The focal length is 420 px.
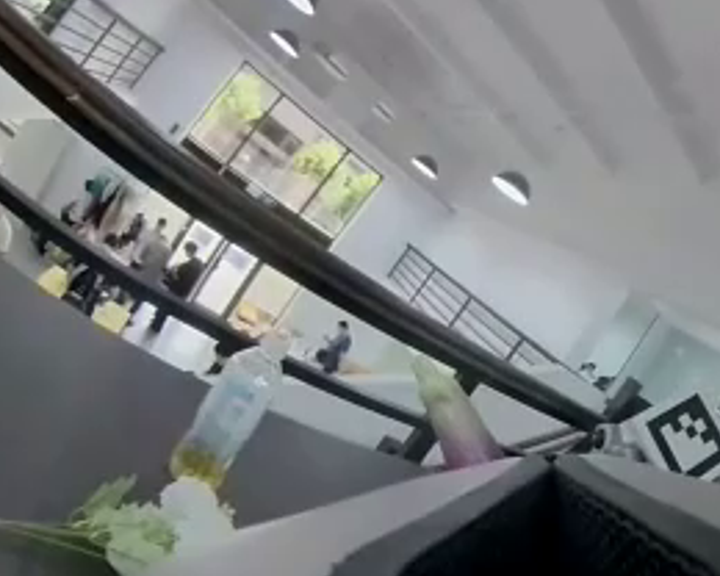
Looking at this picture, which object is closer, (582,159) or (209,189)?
(209,189)

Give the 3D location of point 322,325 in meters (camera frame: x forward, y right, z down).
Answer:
(7.570, -0.638, 0.632)

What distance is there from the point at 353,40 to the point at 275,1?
4.176 feet

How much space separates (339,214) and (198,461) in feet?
24.431

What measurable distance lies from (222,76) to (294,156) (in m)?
1.716

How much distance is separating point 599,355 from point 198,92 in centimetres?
691.4

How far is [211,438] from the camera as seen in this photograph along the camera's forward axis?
1.583 ft

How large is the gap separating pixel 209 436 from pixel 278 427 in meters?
0.260

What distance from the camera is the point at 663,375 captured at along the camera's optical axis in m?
4.171

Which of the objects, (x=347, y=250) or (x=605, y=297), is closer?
(x=605, y=297)

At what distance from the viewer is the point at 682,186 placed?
3.739 metres

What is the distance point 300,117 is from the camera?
7091mm

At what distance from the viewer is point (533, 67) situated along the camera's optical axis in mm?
3820

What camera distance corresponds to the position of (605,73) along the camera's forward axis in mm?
3219

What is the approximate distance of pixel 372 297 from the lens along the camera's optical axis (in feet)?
2.793

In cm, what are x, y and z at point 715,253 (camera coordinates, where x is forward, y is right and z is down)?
(313.4, 349.8, -30.6)

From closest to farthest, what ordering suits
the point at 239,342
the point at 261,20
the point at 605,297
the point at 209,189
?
the point at 209,189 → the point at 239,342 → the point at 605,297 → the point at 261,20

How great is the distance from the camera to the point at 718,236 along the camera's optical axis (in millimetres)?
3153

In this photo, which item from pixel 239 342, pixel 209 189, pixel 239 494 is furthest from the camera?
pixel 239 342

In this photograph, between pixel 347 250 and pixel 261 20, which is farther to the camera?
pixel 347 250

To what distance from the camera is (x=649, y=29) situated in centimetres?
244.7

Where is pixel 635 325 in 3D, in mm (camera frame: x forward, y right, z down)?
(4318, 3265, 534)

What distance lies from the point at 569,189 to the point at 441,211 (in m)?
2.891
